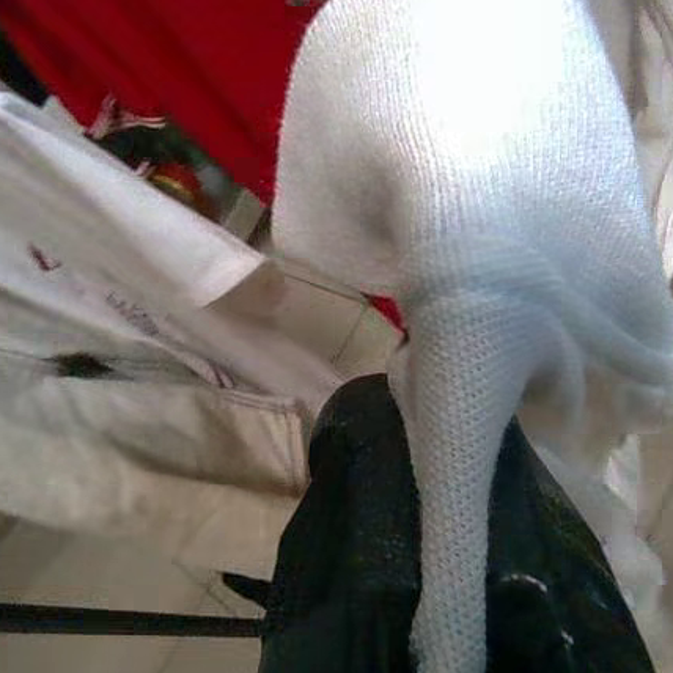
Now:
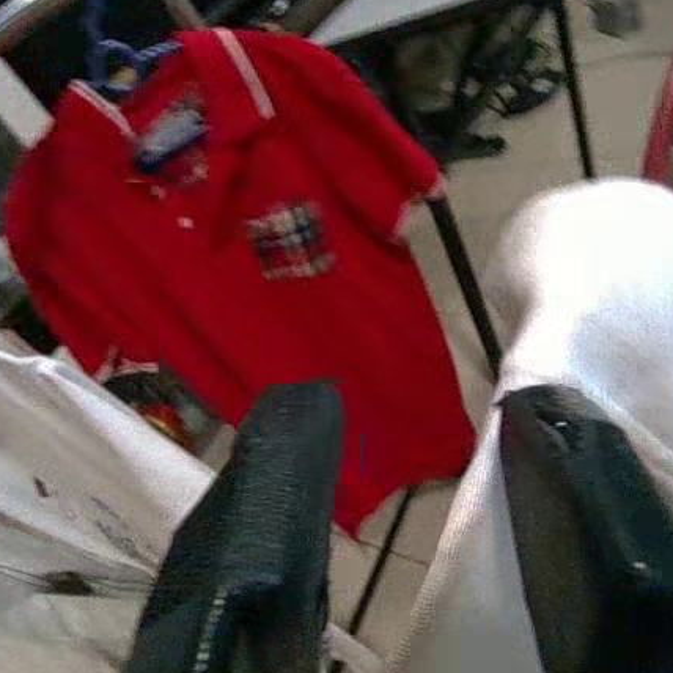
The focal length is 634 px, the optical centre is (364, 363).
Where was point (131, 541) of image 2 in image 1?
[147, 317]
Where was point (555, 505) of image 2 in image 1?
on the gripper
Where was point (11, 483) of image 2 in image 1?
[6, 254]
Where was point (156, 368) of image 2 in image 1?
[161, 121]
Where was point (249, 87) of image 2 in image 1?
out of view
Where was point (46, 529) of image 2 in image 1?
[51, 306]
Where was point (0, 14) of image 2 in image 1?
out of view
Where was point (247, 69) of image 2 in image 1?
out of view
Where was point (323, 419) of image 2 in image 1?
on the gripper
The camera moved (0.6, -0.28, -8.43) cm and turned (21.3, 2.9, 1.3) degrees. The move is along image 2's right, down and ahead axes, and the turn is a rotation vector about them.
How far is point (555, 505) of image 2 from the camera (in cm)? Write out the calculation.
Same point in image 1: it moves with the camera, so can't triangulate
Estimated depth ≈ 7.6 cm
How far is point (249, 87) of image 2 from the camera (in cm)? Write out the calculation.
Same point in image 1: out of view, so can't triangulate
Estimated depth ≈ 58.9 cm
